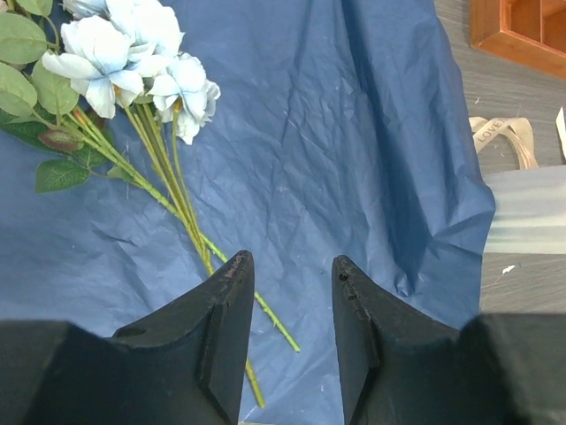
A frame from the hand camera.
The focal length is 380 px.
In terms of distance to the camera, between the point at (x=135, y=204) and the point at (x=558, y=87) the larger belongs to the point at (x=558, y=87).
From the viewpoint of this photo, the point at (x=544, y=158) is fifty-nine centimetres away.
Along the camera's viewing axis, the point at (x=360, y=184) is forty-three centimetres out.
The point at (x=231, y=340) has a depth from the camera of ten centimetres.
